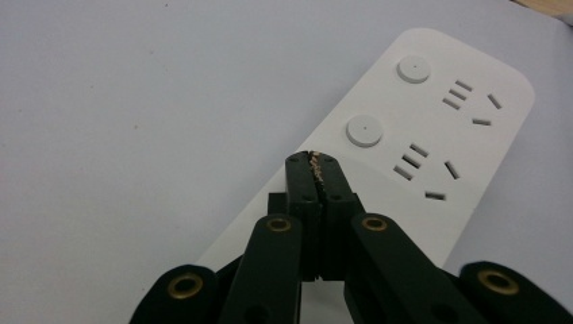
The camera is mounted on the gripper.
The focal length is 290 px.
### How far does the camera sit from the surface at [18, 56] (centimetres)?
About 18.5 cm.

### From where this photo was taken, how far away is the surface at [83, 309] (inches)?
About 4.8 in.

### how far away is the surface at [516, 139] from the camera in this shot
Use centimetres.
About 15.8 cm.

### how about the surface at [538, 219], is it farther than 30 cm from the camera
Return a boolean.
False

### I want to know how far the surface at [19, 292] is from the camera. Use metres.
About 0.126 m.

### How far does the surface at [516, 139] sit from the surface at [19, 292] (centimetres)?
About 25.1 cm.

